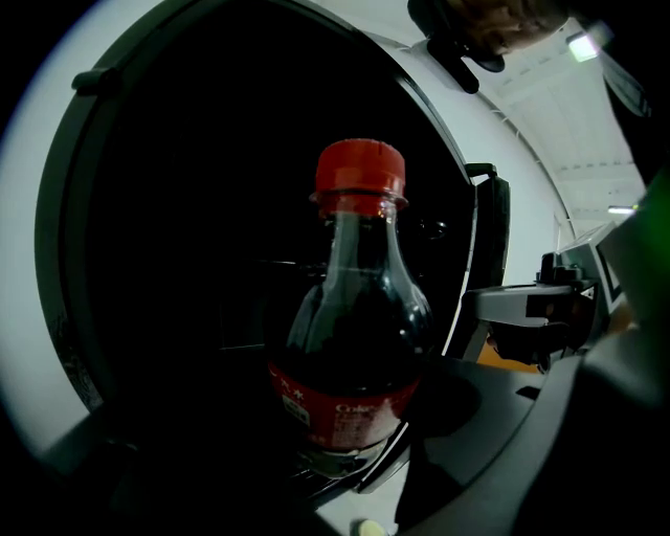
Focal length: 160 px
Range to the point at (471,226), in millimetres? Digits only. 184
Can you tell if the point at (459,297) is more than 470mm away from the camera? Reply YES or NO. NO
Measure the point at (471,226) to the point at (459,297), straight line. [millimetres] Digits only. 107
